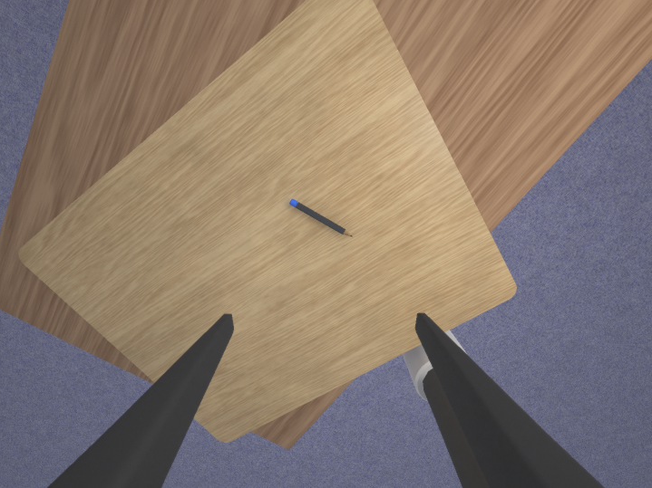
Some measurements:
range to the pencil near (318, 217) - 0.300 m
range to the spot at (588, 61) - 0.257 m
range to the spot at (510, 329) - 1.445 m
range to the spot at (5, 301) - 0.353 m
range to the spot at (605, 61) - 0.257 m
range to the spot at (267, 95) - 0.268 m
